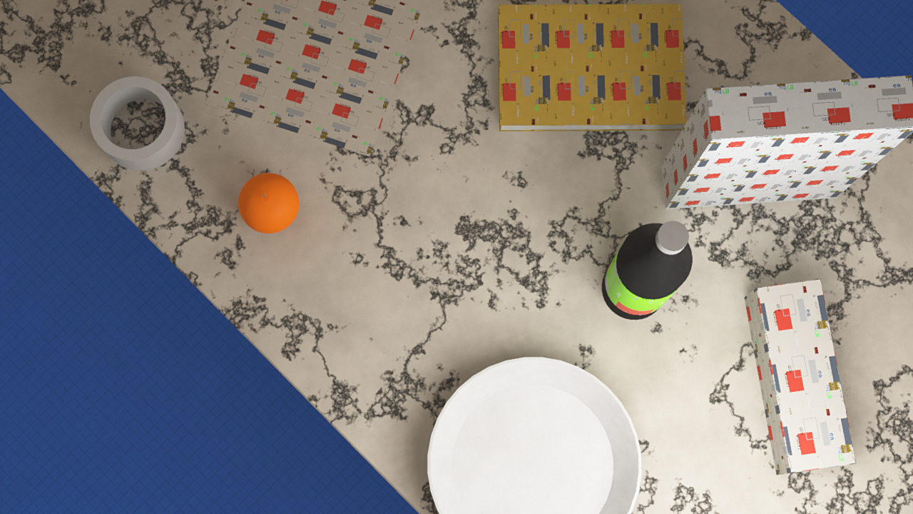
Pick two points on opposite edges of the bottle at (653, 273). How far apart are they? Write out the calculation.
True size: about 7.2 cm
Edge pixels: (622, 244), (673, 292)
Apparent size = sqrt((673 - 622)^2 + (292 - 244)^2) = 70 px
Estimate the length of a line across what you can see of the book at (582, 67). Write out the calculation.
True size: about 22.1 cm
Edge pixels: (499, 68), (683, 67)
Apparent size = sqrt((683 - 499)^2 + (68 - 67)^2) = 184 px
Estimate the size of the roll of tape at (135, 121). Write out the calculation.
True size: about 11.1 cm
Edge pixels: (103, 89), (171, 157)
Apparent size = sqrt((171 - 103)^2 + (157 - 89)^2) = 96 px
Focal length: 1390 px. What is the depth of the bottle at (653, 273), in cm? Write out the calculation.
Depth = focal length * true size / apparent size = 1390 * 7.2 / 70 = 143.0 cm
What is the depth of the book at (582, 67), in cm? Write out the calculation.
Depth = focal length * true size / apparent size = 1390 * 22.1 / 184 = 167.0 cm
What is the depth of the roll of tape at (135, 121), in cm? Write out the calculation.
Depth = focal length * true size / apparent size = 1390 * 11.1 / 96 = 160.7 cm
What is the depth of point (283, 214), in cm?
159.7
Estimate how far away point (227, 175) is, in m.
1.662
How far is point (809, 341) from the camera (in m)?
1.555
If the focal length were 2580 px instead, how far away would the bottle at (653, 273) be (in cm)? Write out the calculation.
Depth = focal length * true size / apparent size = 2580 * 7.2 / 70 = 265.4 cm
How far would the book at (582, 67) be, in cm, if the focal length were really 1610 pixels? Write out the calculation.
Depth = focal length * true size / apparent size = 1610 * 22.1 / 184 = 193.4 cm
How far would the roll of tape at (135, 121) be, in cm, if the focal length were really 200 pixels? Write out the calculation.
Depth = focal length * true size / apparent size = 200 * 11.1 / 96 = 23.1 cm
